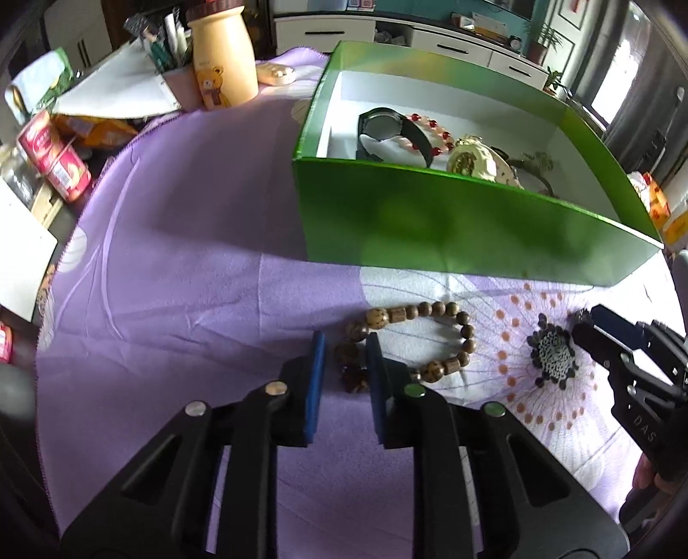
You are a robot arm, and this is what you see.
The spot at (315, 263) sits 0.149 m from the camera.
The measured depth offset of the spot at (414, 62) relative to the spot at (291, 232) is 0.033 m.
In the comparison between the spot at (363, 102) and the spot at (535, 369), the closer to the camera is the spot at (535, 369).
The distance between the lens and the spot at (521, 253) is 0.123 m.
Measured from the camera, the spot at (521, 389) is 0.118 m away.
